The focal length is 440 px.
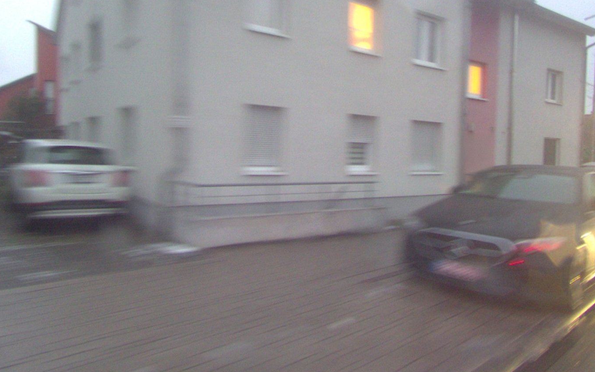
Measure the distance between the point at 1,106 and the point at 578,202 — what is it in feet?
119

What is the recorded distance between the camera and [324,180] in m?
8.17

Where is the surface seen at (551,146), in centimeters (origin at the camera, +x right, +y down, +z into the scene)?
(1041, -160, 1897)

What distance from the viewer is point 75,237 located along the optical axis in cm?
694

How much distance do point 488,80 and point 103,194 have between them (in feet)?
39.6

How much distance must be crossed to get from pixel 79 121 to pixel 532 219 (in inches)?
535

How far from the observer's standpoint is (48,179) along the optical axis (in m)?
6.92

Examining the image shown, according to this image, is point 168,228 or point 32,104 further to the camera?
point 32,104

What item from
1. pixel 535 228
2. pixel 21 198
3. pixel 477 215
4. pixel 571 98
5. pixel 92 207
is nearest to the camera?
pixel 535 228

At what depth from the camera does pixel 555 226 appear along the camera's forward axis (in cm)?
476

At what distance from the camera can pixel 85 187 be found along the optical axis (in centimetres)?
723

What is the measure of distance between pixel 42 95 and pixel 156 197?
82.4 feet

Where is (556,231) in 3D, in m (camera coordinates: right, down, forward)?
(2.63, 0.43, 4.74)

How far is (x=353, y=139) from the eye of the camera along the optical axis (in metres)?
10.3

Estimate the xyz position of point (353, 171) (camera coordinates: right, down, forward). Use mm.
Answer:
(1274, -332, 10162)

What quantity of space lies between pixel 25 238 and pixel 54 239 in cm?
44

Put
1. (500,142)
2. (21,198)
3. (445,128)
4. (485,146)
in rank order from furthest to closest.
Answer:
(500,142) → (485,146) → (445,128) → (21,198)

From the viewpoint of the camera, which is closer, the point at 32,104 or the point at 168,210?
the point at 168,210

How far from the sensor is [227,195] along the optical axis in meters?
8.26

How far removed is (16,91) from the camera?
100 feet

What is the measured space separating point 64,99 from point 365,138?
42.2 feet

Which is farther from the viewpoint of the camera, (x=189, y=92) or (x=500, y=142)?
(x=500, y=142)

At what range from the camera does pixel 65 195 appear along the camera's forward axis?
6.98 metres
